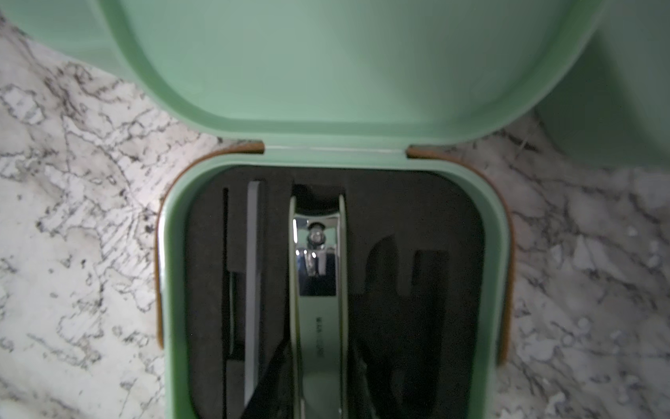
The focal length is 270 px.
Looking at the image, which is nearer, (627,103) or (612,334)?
(627,103)

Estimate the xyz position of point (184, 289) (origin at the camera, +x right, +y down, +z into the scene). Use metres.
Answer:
(-0.053, 0.026, 0.091)

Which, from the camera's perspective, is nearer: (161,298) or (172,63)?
(172,63)

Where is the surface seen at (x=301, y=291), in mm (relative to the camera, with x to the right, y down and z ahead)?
(-11, 24, 85)

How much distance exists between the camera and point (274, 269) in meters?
0.090

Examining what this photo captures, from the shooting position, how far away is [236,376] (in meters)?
0.094

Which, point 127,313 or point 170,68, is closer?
point 170,68

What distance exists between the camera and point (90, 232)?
3.95 inches

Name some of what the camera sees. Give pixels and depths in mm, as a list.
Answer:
- matt black foam insert (404, 208): 90 mm
- nail clipper (318, 266): 85 mm
- open case (495, 266): 94 mm
- marbled tabletop (55, 224): 100 mm

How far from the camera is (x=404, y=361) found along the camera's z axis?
98 millimetres

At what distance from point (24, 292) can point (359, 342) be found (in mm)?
135

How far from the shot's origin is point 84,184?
0.323 ft

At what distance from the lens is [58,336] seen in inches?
4.11

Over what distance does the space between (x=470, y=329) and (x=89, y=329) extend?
0.149 meters

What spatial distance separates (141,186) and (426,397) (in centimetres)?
13.0

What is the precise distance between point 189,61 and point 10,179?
10.3cm

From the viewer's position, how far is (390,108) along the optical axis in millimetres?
68

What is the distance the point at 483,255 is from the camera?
0.095 m
